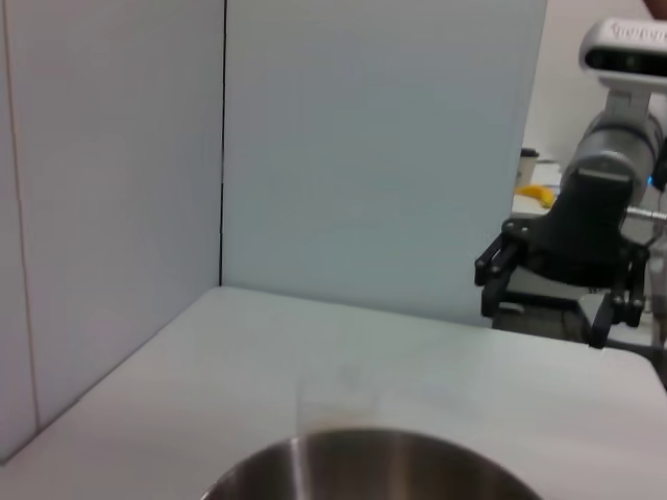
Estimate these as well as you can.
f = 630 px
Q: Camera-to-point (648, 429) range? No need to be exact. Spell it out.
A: six hundred forty-one millimetres
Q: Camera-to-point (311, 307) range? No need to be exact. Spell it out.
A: eight hundred eighty-eight millimetres
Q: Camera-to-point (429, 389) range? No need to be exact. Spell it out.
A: six hundred ninety-one millimetres
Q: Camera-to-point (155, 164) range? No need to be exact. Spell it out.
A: seven hundred twelve millimetres
